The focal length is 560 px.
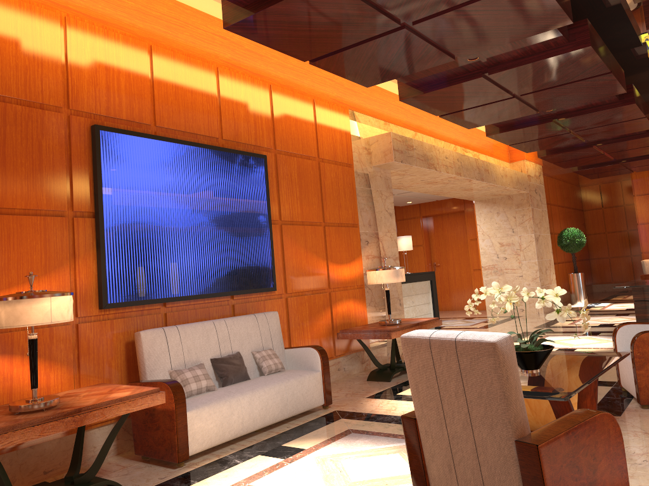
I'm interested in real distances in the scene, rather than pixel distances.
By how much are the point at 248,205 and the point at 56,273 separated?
2075 mm

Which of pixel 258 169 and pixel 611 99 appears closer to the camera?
pixel 258 169

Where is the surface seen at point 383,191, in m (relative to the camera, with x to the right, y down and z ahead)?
(0.85, -0.42, 8.14)

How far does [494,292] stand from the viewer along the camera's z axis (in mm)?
3789

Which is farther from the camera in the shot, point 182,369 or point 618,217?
point 618,217

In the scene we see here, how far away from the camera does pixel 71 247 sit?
4.23 meters

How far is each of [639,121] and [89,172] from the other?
839cm

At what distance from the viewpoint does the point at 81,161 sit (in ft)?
14.3

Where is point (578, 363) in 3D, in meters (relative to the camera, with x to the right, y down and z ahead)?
(1.76, 0.99, 3.89)

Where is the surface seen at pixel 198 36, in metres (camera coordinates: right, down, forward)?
(-1.25, -1.83, 5.56)

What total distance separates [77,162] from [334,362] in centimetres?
380

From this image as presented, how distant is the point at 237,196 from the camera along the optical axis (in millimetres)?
5604

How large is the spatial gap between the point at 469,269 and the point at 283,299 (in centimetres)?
1019

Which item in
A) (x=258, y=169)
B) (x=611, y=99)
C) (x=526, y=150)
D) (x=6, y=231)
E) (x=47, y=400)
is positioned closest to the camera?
(x=47, y=400)

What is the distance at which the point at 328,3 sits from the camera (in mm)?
4236

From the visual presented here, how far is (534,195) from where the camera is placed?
13.0 meters

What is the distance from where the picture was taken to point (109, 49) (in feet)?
15.4

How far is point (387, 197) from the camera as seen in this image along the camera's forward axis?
8.22 metres

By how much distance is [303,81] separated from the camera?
6880mm

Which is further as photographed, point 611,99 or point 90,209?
point 611,99

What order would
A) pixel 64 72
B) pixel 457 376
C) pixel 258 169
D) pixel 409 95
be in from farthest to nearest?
pixel 409 95
pixel 258 169
pixel 64 72
pixel 457 376

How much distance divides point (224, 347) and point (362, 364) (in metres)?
2.76

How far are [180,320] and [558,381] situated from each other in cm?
309
